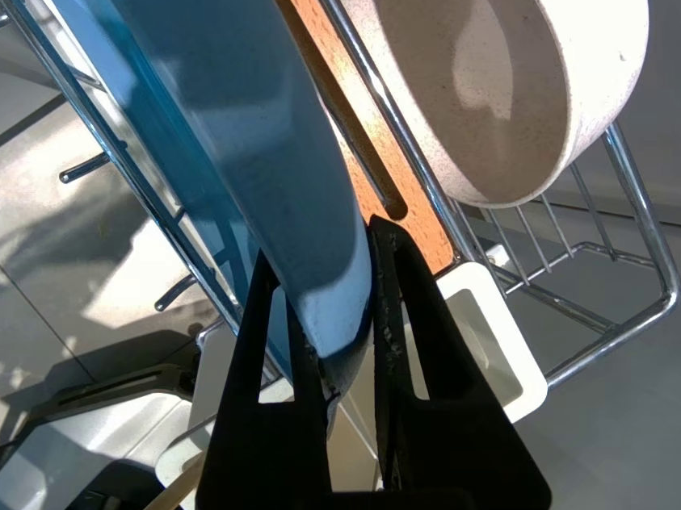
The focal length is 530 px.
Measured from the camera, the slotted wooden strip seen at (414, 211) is 21.2 cm away.
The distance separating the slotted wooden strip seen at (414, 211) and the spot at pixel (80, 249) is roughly 67.9 cm.
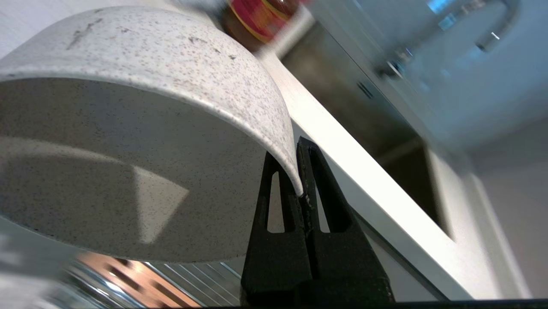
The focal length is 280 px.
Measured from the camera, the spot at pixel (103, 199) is 15.9 cm away.
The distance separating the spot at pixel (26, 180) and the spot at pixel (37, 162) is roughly 0.9 cm.
